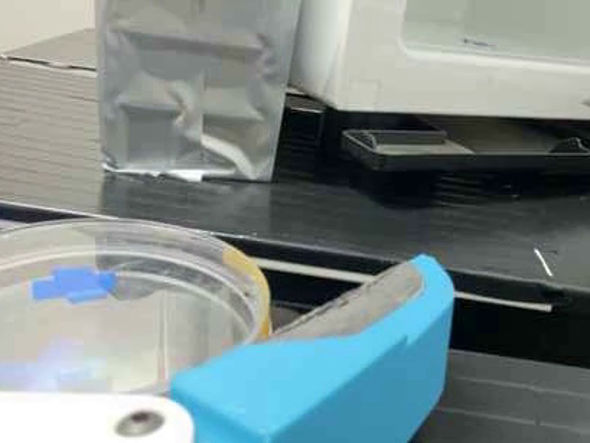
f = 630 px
- Pixel (486,209) is how far from pixel (9,29)? In mm, please. A rough figure will do.
- around 843 mm
- What depth would a depth sensor at the camera report for pixel (19,25)? In mm, please. A rough figure will do.
- around 940 mm
- is the camera less than 100 mm away from pixel (579,321)
- no
- Estimate the distance between the camera and pixel (284,163). In mm, please. A rough figure will do.
- around 372 mm
